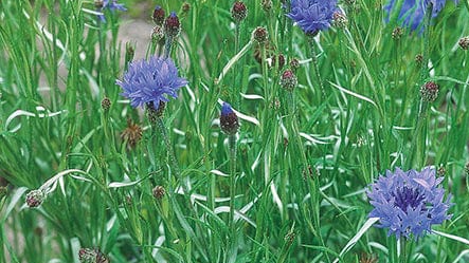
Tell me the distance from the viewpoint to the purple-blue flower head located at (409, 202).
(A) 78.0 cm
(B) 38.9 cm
A
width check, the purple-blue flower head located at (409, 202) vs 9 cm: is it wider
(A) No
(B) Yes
A
